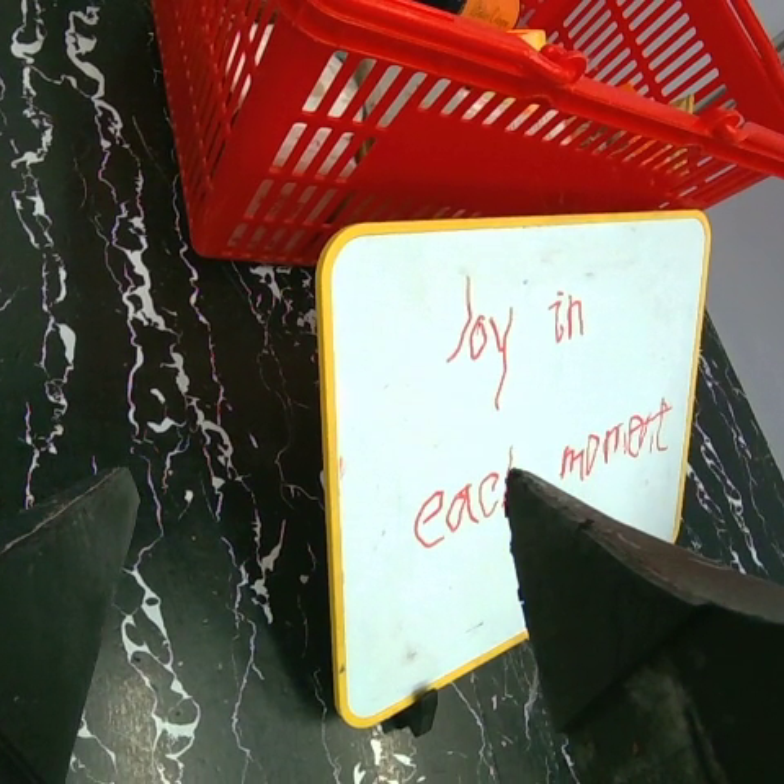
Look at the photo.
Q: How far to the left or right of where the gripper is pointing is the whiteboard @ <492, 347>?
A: 9.7 cm right.
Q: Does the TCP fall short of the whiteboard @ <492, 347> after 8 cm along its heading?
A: Yes.
